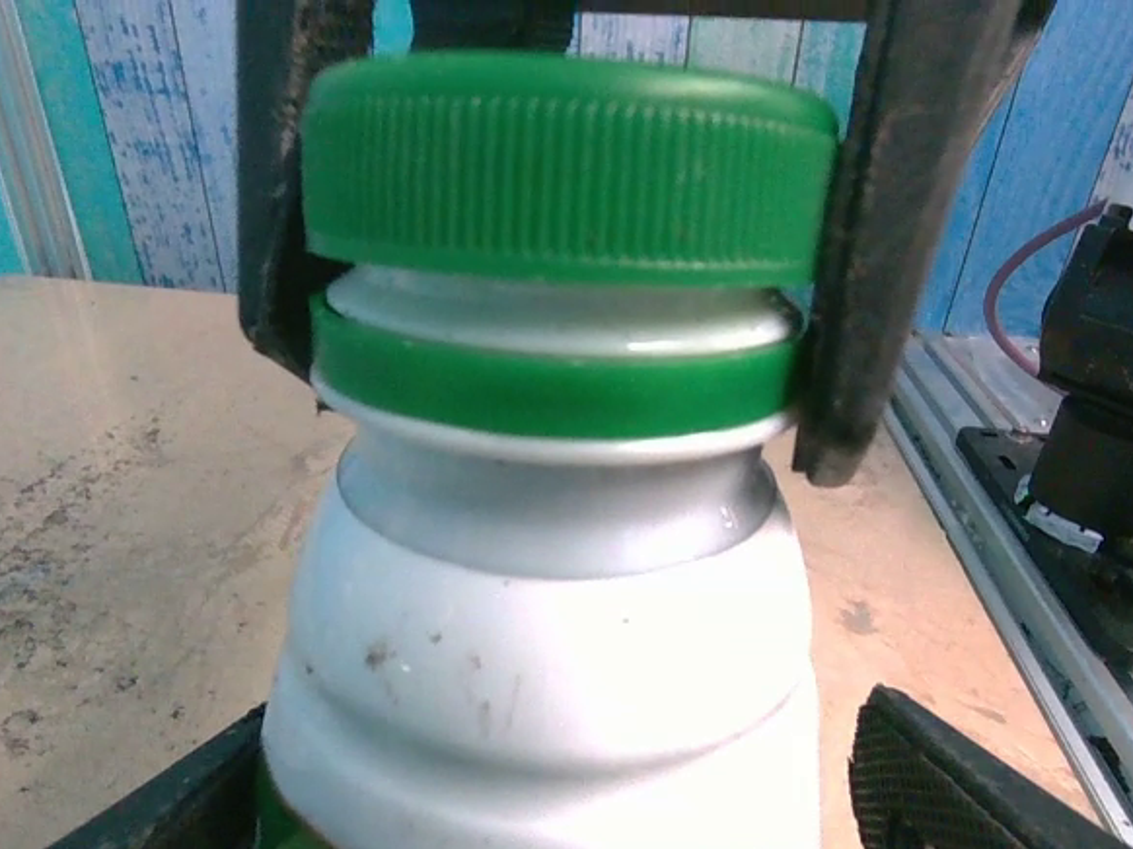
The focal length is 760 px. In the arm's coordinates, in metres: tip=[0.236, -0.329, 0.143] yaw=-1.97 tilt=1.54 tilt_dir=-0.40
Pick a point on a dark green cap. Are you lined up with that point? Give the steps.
Dark green cap: at (569, 164)
Going straight down, the gripper lands: below the picture
Error right in the picture: about -0.003 m
Error up in the picture: about -0.014 m, after correcting for the viewing angle (in raw pixels, the point is above the landing spot)
Picture right, in the arm's axes = (cos(yaw), sin(yaw)) = (cos(-1.97), sin(-1.97)) = (-0.389, -0.921)
Picture up, in the arm's axes = (-sin(yaw), cos(yaw)) = (0.921, -0.389)
Move = error right * picture right + error up * picture up = -0.003 * (-0.389, -0.921) + (-0.014) * (0.921, -0.389) = (-0.012, 0.008) m
Target = tip + move = (0.236, -0.329) + (-0.012, 0.008) = (0.224, -0.321) m
Distance to move = sqrt((-0.012)^2 + 0.008^2) = 0.014 m
Lined up (within 0.02 m)? 0.014 < 0.02, so yes
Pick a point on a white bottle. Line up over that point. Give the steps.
White bottle: at (538, 664)
Going straight down, the gripper lands: below the picture
Error right in the picture: about -0.004 m
Error up in the picture: about -0.023 m, after correcting for the viewing angle (in raw pixels, the point is above the landing spot)
Picture right, in the arm's axes = (cos(yaw), sin(yaw)) = (cos(-1.97), sin(-1.97)) = (-0.389, -0.921)
Picture up, in the arm's axes = (-sin(yaw), cos(yaw)) = (0.921, -0.389)
Move = error right * picture right + error up * picture up = -0.004 * (-0.389, -0.921) + (-0.023) * (0.921, -0.389) = (-0.020, 0.013) m
Target = tip + move = (0.236, -0.329) + (-0.020, 0.013) = (0.216, -0.316) m
Distance to move = sqrt((-0.020)^2 + 0.013^2) = 0.024 m
Already lined up (within 0.02 m)? 0.024 >= 0.02, so no
